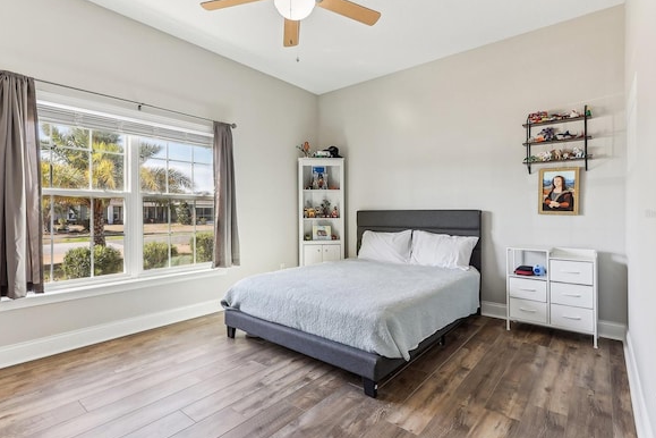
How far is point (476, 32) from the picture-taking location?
136 inches

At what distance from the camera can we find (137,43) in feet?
10.6

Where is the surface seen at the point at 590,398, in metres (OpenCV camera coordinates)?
(1.60, 1.09, 2.11)

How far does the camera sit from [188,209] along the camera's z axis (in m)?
3.80

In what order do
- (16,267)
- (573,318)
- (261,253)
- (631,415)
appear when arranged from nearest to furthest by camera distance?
(631,415) < (16,267) < (573,318) < (261,253)

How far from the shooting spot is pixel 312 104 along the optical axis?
5.22 meters

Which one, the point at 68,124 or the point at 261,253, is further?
the point at 261,253

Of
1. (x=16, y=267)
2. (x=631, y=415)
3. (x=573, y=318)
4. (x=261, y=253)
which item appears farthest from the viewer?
(x=261, y=253)

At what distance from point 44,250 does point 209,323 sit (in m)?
1.58

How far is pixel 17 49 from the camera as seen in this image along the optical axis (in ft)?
8.43

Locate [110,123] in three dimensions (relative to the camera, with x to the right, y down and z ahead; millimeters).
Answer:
(-1994, -878, 3064)

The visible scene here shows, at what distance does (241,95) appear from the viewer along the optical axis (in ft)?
13.7

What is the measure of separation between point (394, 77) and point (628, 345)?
3.66 meters

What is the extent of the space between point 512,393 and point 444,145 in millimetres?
2751

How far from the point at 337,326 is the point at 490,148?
8.84 feet

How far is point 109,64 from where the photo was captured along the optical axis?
3.05m

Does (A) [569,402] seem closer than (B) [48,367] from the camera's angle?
Yes

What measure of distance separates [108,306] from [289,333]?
1784 millimetres

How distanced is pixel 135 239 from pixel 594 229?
437cm

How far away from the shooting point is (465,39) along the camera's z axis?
142 inches

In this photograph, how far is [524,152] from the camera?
353 centimetres

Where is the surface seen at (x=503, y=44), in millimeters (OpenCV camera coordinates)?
(1879, -1865, 3637)

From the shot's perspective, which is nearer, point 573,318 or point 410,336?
point 410,336
